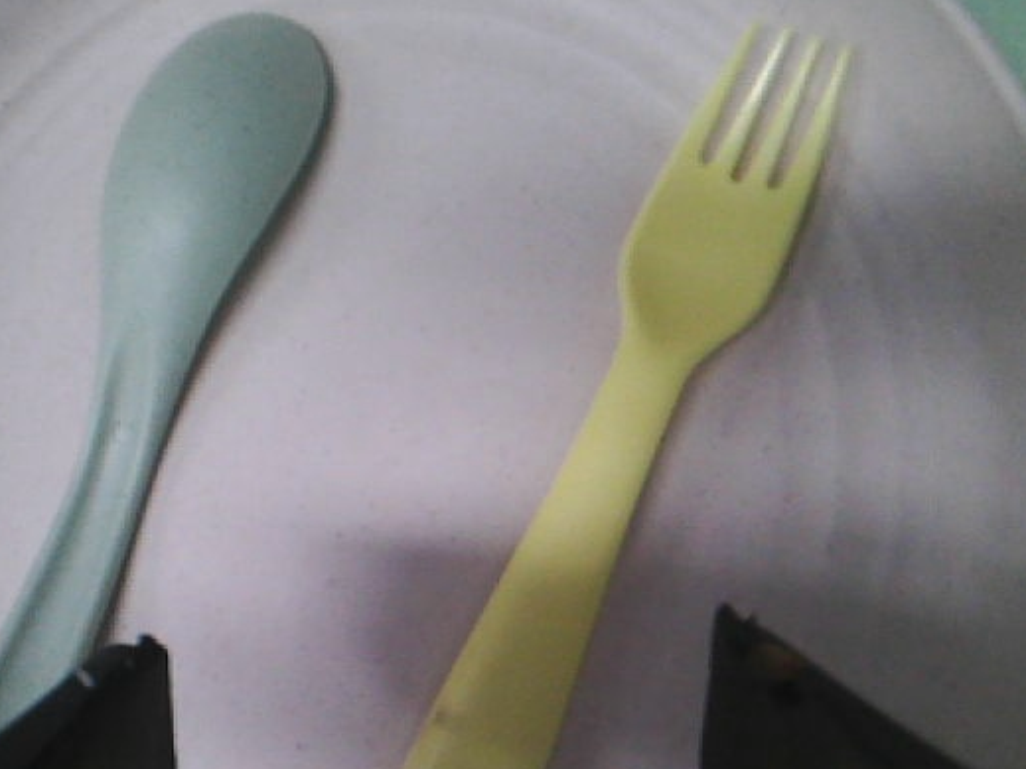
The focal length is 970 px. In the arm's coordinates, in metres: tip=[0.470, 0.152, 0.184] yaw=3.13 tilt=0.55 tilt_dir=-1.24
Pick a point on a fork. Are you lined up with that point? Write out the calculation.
Fork: pixel (711, 237)
Spot straight below the gripper: (494, 677)
Error right in the picture ≈ 0.039 m
Error up in the picture ≈ 0.072 m
Picture right, in the arm's axes = (cos(yaw), sin(yaw)) = (cos(3.13), sin(3.13)) = (-1.000, 0.012)
Picture up, in the arm's axes = (-sin(yaw), cos(yaw)) = (-0.012, -1.000)
Move = error right × picture right + error up × picture up = 0.039 × (-1.000, 0.012) + 0.072 × (-0.012, -1.000) = (-0.040, -0.072) m
New position = tip + move = (0.470, 0.152) + (-0.040, -0.072) = (0.430, 0.080) m
Distance to move = √((-0.040)² + (-0.072)²) = 0.082 m
Lined up (within 0.02 m)? 0.082 ≥ 0.02, so no
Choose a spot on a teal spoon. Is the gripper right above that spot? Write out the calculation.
Teal spoon: pixel (225, 129)
Spot straight below the gripper: (494, 677)
Error right in the picture ≈ -0.042 m
Error up in the picture ≈ 0.096 m
Picture right, in the arm's axes = (cos(yaw), sin(yaw)) = (cos(3.13), sin(3.13)) = (-1.000, 0.012)
Picture up, in the arm's axes = (-sin(yaw), cos(yaw)) = (-0.012, -1.000)
Move = error right × picture right + error up × picture up = -0.042 × (-1.000, 0.012) + 0.096 × (-0.012, -1.000) = (0.041, -0.097) m
New position = tip + move = (0.470, 0.152) + (0.041, -0.097) = (0.511, 0.055) m
Distance to move = √(0.041² + (-0.097)²) = 0.105 m
Lined up (within 0.02 m)? 0.105 ≥ 0.02, so no
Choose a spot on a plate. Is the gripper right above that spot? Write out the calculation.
Plate: pixel (395, 381)
Spot straight below the gripper: (494, 677)
Error right in the picture ≈ -0.018 m
Error up in the picture ≈ 0.053 m
Picture right, in the arm's axes = (cos(yaw), sin(yaw)) = (cos(3.13), sin(3.13)) = (-1.000, 0.012)
Picture up, in the arm's axes = (-sin(yaw), cos(yaw)) = (-0.012, -1.000)
Move = error right × picture right + error up × picture up = -0.018 × (-1.000, 0.012) + 0.053 × (-0.012, -1.000) = (0.017, -0.053) m
New position = tip + move = (0.470, 0.152) + (0.017, -0.053) = (0.487, 0.099) m
Distance to move = √(0.017² + (-0.053)²) = 0.056 m
Lined up (within 0.02 m)? 0.056 ≥ 0.02, so no
